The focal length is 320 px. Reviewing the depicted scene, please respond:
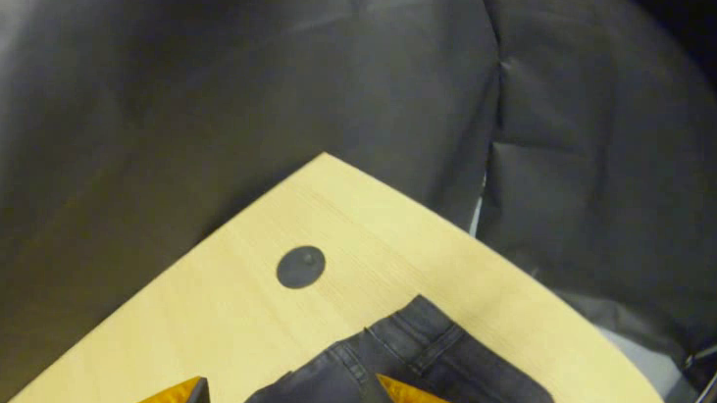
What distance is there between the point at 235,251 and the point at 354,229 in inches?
5.96

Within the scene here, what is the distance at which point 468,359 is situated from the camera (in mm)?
200

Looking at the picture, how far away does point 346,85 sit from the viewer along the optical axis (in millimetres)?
438

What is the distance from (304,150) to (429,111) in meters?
0.238

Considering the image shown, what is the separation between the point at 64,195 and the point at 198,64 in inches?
9.36

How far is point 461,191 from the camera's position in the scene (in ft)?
2.335

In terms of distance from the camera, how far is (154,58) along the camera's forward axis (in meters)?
0.267

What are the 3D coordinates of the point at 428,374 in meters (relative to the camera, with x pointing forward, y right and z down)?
(0.197, 0.059, 0.138)

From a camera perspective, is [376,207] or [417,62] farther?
[417,62]

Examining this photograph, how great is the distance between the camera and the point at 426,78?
1.631 feet

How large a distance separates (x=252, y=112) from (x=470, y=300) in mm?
343

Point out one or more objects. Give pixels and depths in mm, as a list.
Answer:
- round dark cap (300,267): 322 mm

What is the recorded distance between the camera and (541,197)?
714 millimetres

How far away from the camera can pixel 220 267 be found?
0.349 meters

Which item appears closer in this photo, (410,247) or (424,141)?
(410,247)

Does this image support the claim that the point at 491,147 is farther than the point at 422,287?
Yes

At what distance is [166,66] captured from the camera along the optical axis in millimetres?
280

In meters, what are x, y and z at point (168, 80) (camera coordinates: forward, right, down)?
(0.289, -0.201, -0.169)
